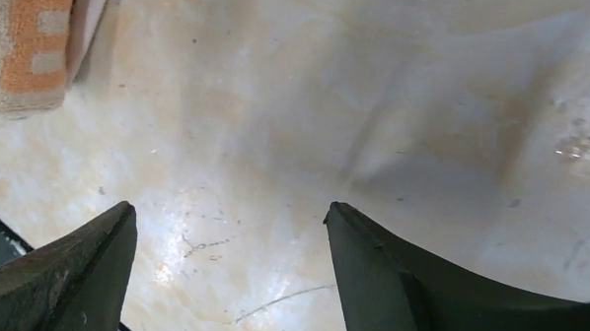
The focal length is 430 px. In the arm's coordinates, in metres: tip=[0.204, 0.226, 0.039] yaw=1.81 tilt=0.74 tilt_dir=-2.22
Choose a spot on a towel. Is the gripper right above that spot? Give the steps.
Towel: at (9, 44)
Where the gripper would land: (271, 182)
Error right in the picture ≈ -0.085 m
Error up in the picture ≈ 0.054 m
Picture right, in the arm's axes = (cos(yaw), sin(yaw)) = (cos(1.81), sin(1.81)) = (-0.237, 0.972)
Picture up, in the arm's axes = (-sin(yaw), cos(yaw)) = (-0.972, -0.237)
Move = error right × picture right + error up × picture up = -0.085 × (-0.237, 0.972) + 0.054 × (-0.972, -0.237) = (-0.032, -0.095) m
Goal = tip + move = (0.204, 0.226) + (-0.032, -0.095) = (0.172, 0.131) m
Distance to move = √((-0.032)² + (-0.095)²) = 0.100 m
Lined up (within 0.02 m)? 0.100 ≥ 0.02, so no
